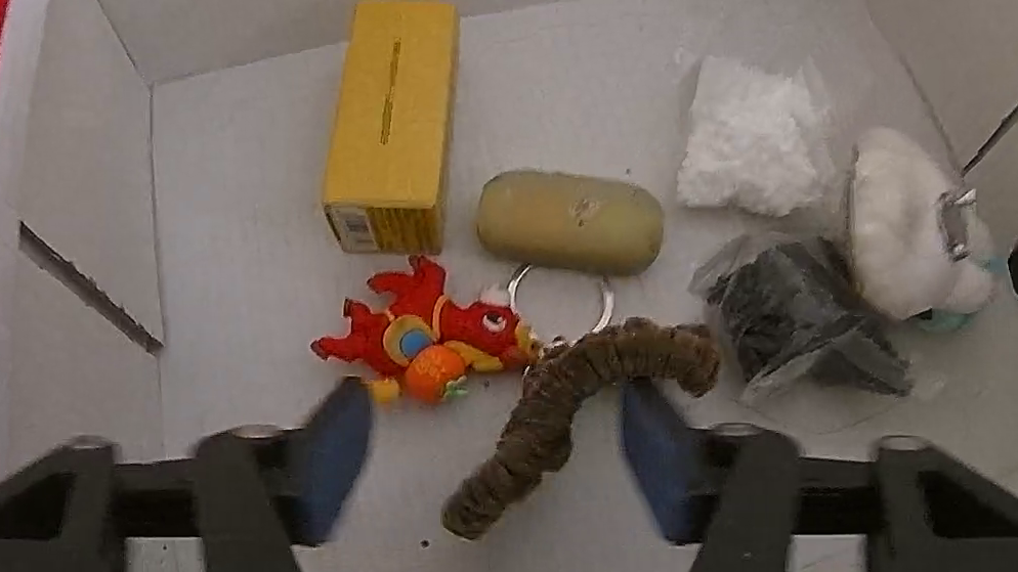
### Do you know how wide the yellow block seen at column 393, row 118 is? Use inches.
Around 1.3 in, I'd say.

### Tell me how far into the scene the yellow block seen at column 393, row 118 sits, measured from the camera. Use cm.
Roughly 20.7 cm.

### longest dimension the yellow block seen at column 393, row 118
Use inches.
I'd guess 3.0 in.

